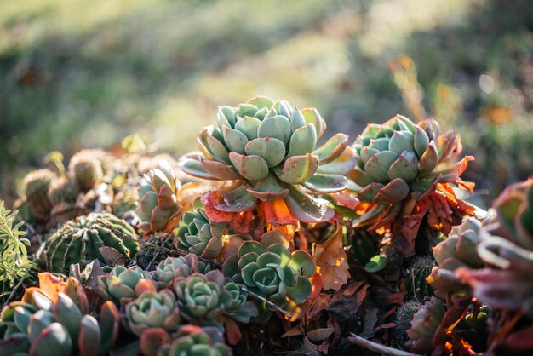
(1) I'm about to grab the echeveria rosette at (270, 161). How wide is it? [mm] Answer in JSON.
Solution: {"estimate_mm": 121}
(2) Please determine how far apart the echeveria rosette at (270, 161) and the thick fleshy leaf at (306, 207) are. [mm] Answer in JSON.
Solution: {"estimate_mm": 44}
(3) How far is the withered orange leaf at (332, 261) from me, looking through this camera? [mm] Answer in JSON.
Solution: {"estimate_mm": 620}
